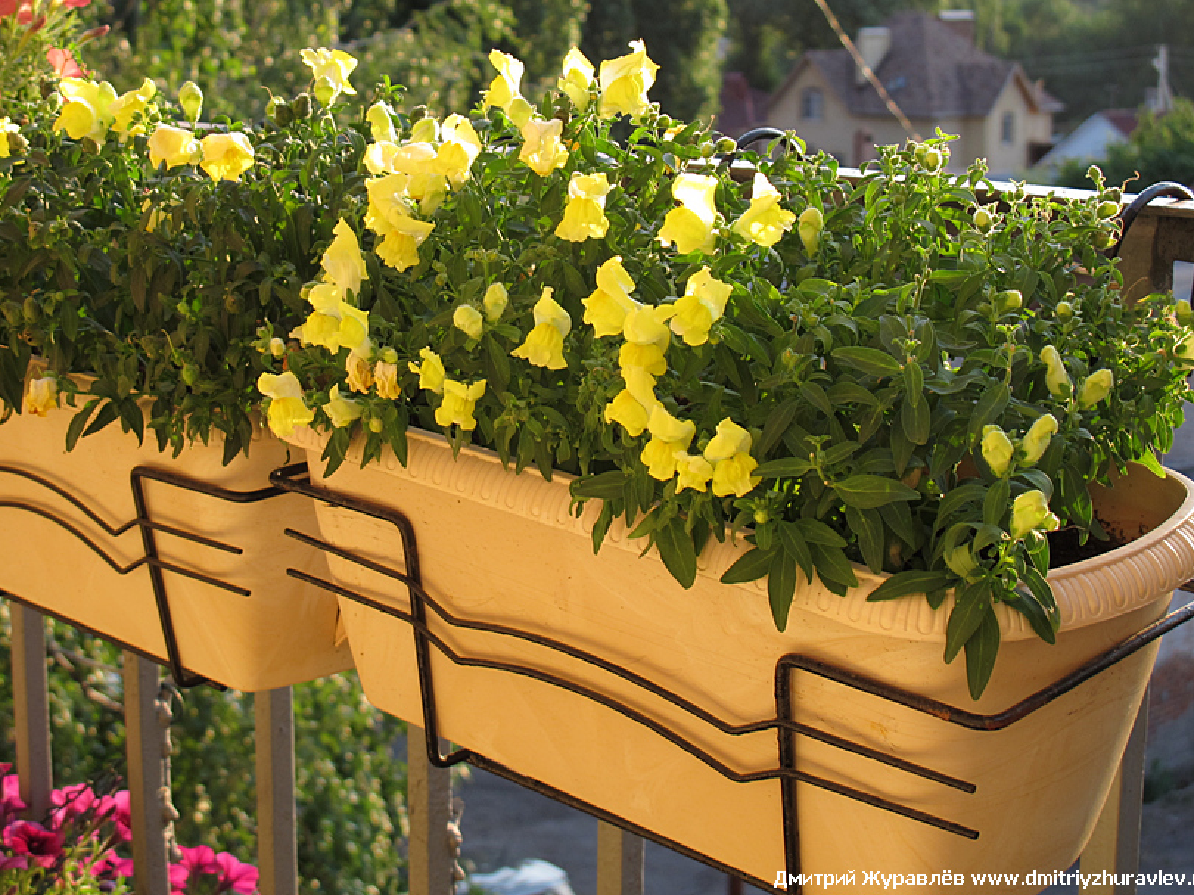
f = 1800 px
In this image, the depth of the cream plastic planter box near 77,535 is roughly 128 cm.
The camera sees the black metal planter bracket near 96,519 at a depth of 125 cm.
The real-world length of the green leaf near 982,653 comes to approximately 5 cm.
